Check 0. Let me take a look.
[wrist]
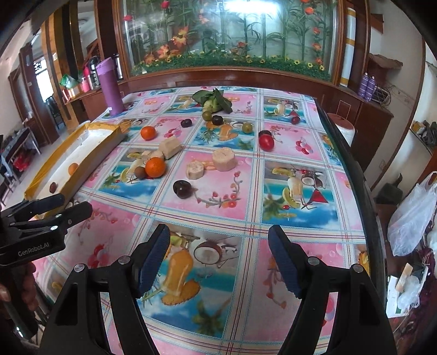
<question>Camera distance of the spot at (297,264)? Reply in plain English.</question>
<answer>The spot at (297,264) is at a depth of 6.9 cm.</answer>
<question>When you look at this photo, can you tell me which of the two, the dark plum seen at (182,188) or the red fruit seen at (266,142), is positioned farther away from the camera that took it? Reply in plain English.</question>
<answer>Of the dark plum seen at (182,188) and the red fruit seen at (266,142), the more remote from the camera is the red fruit.</answer>
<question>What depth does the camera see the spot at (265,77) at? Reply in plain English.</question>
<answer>The spot at (265,77) sits 101.9 cm from the camera.</answer>
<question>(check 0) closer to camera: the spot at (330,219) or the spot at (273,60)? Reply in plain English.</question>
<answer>For the spot at (330,219) versus the spot at (273,60), closer to the camera is the spot at (330,219).</answer>
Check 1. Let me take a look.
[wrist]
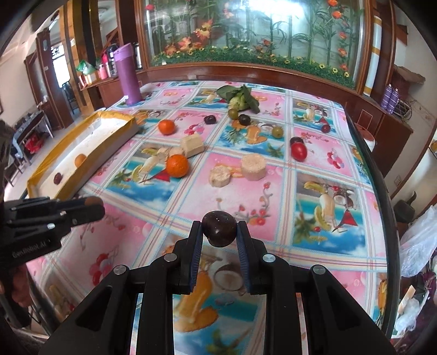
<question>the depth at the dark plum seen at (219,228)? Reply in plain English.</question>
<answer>Along the camera's viewing axis, the dark plum seen at (219,228) is 11.3 cm out.</answer>
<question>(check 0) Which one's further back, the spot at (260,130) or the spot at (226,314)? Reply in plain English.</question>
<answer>From the camera's viewpoint, the farther of the spot at (260,130) and the spot at (226,314) is the spot at (260,130).</answer>
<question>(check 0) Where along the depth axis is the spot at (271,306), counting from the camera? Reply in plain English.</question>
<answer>The depth of the spot at (271,306) is 13.5 cm.</answer>
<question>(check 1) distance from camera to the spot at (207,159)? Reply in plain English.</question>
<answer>Measured from the camera, the spot at (207,159) is 26.8 cm away.</answer>
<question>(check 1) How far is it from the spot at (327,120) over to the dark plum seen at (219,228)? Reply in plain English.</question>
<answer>From the spot at (327,120) to the dark plum seen at (219,228) it is 43.6 cm.</answer>
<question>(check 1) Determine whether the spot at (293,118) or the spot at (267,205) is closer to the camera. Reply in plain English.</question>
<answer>From the camera's viewpoint, the closer of the spot at (293,118) and the spot at (267,205) is the spot at (267,205).</answer>
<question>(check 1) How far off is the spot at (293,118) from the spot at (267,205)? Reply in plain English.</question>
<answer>A string stretched from the spot at (267,205) to the spot at (293,118) would measure 27.9 cm.</answer>
